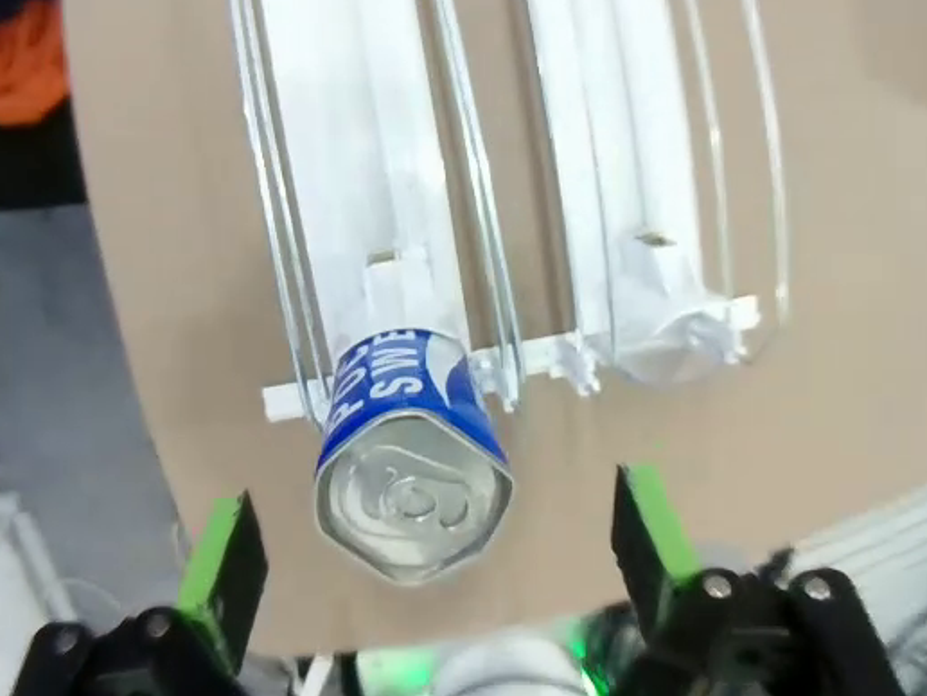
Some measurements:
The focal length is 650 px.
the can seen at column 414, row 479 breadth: 1.9 inches
